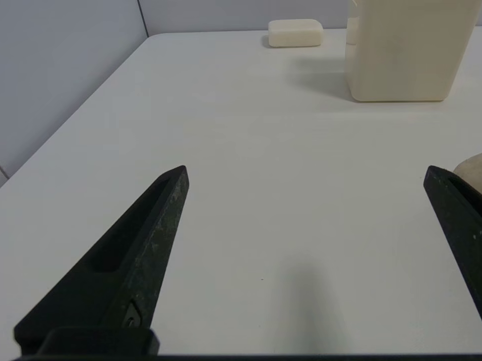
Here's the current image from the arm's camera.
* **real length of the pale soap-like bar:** 9 cm
